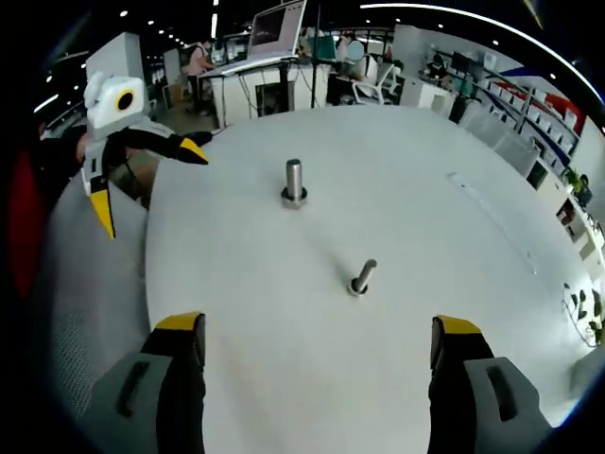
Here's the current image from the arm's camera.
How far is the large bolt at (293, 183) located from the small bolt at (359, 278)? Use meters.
0.140 m
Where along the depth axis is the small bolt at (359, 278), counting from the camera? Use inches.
7.1 in
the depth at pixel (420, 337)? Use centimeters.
16.6 cm
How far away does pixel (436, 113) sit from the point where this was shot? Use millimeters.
716 mm
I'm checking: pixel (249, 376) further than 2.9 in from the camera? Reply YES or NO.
YES
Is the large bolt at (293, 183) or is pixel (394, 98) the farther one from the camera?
Pixel (394, 98)
